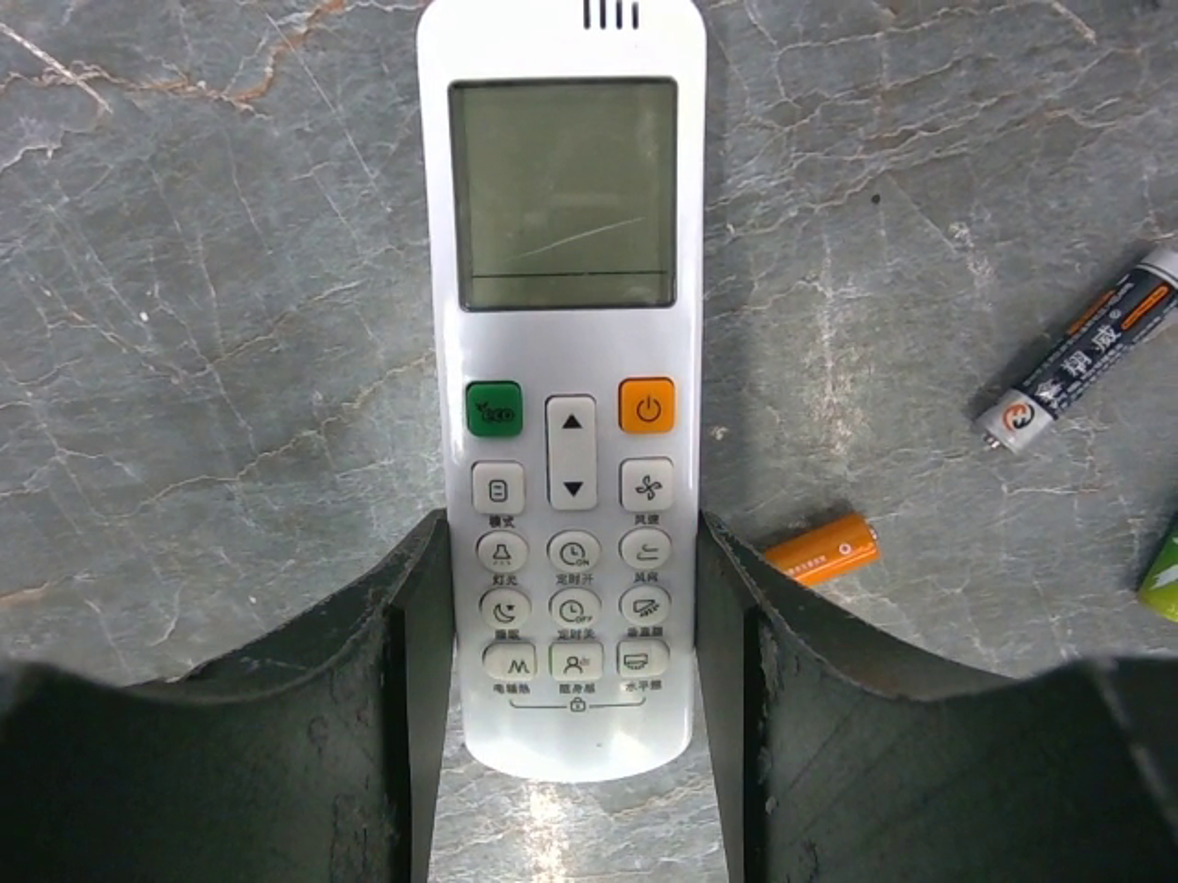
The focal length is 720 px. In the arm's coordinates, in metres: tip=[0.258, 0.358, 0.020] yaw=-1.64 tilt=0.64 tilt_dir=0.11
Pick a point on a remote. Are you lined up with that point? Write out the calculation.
Remote: at (571, 424)
Spot straight below the gripper: (574, 530)
Error right in the picture ≈ 0.002 m
Error up in the picture ≈ 0.027 m
Picture right, in the arm's axes = (cos(yaw), sin(yaw)) = (cos(-1.64), sin(-1.64)) = (-0.069, -0.998)
Picture up, in the arm's axes = (-sin(yaw), cos(yaw)) = (0.998, -0.069)
Move = error right * picture right + error up * picture up = 0.002 * (-0.069, -0.998) + 0.027 * (0.998, -0.069) = (0.027, -0.004) m
New position = tip + move = (0.258, 0.358) + (0.027, -0.004) = (0.285, 0.354) m
Distance to move = sqrt(0.027^2 + (-0.004)^2) = 0.027 m
Lined up (within 0.02 m)? 0.027 >= 0.02, so no
